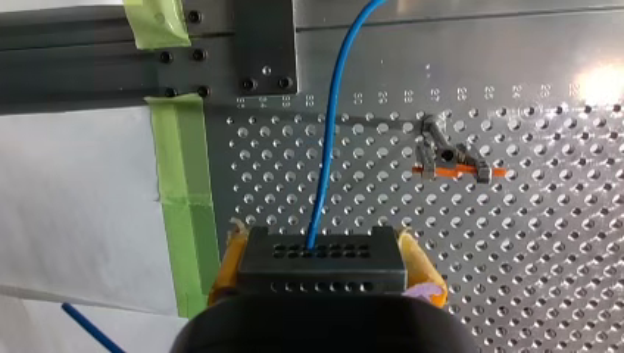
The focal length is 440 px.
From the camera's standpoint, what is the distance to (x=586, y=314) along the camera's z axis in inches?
14.63

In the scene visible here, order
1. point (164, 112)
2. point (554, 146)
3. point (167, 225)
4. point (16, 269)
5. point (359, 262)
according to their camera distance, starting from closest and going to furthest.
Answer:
point (359, 262) < point (554, 146) < point (164, 112) < point (167, 225) < point (16, 269)

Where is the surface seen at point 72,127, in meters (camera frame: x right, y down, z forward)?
(-0.223, -0.057, 0.411)

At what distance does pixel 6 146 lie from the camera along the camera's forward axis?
1.415 feet

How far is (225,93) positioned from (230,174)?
0.071m

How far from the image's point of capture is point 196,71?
0.376m

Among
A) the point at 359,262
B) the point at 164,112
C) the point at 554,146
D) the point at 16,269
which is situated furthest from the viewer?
the point at 16,269

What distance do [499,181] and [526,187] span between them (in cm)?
2.2

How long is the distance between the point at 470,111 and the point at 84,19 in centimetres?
33.4

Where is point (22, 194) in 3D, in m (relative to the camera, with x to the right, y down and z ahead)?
(-0.291, 0.006, 0.444)

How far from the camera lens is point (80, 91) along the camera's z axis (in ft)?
1.332

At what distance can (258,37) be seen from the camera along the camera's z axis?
356 millimetres

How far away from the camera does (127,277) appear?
44.4cm

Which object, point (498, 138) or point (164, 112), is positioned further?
point (164, 112)

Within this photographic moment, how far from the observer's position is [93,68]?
39.8 centimetres

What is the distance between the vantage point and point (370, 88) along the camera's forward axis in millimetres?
355

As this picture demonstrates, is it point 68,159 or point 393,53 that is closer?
point 393,53

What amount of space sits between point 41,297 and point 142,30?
0.305 m

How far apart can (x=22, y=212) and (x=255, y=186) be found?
25.1 cm

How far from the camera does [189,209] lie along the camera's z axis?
1.347ft

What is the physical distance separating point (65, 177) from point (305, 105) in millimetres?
246

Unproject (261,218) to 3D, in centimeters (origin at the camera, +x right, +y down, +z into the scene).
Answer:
(-4.8, 2.7, 40.0)
